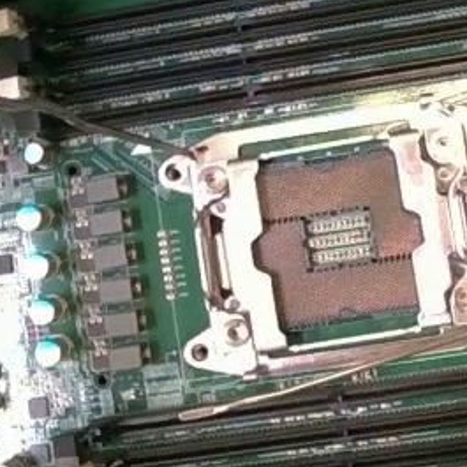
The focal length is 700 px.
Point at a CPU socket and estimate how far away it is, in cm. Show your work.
Location: (337, 217)
Edges: (318, 116), (358, 361)
Apparent size = sqrt((358 - 318)^2 + (361 - 116)^2) = 248 px
Real size ≈ 7.6 cm
Depth = focal length * real size / apparent size = 700 * 7.6 / 248 = 21.5 cm
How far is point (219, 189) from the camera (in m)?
0.210
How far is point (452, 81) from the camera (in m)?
0.211
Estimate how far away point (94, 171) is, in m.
0.219
